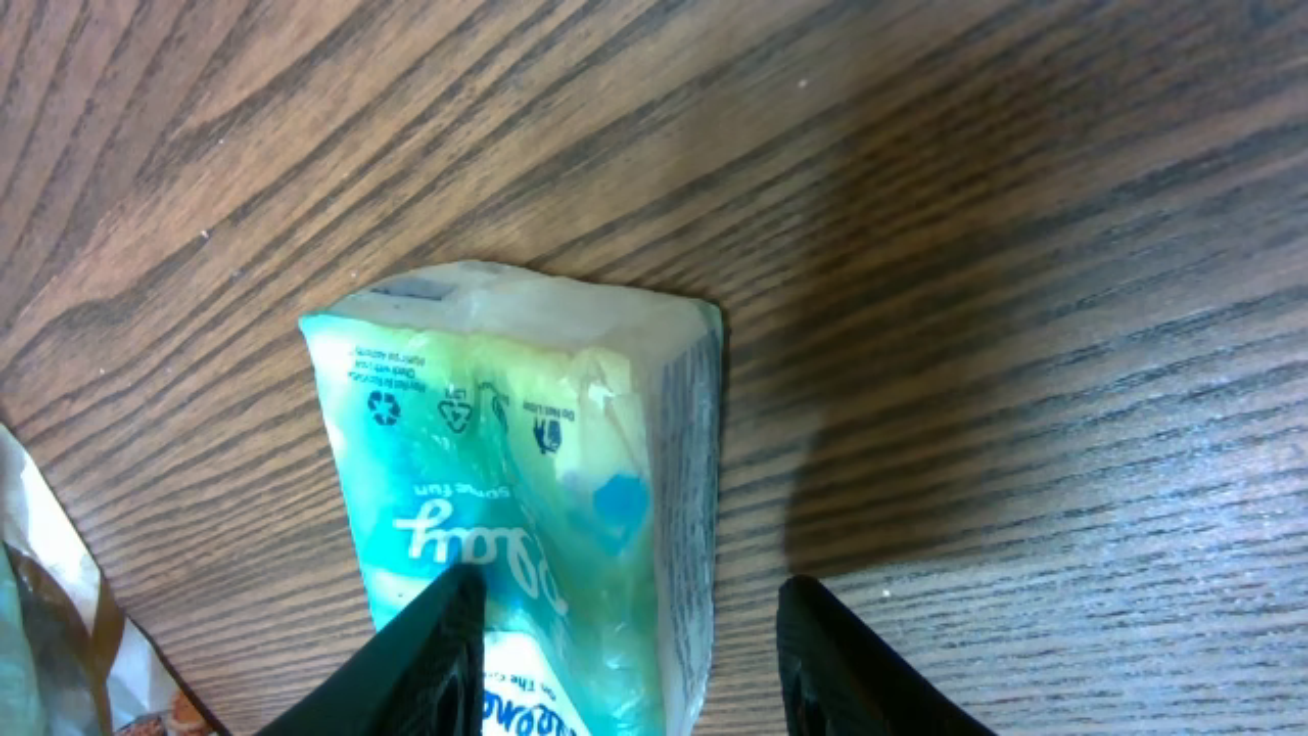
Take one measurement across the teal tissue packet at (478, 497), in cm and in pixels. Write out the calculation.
Real size: about 5.5 cm
Endpoints: (343, 492), (716, 508)
Apparent size = sqrt((716 - 343)^2 + (508 - 492)^2) = 373 px
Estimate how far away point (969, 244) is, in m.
0.077
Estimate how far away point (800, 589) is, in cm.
8.7
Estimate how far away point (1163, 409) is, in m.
0.077
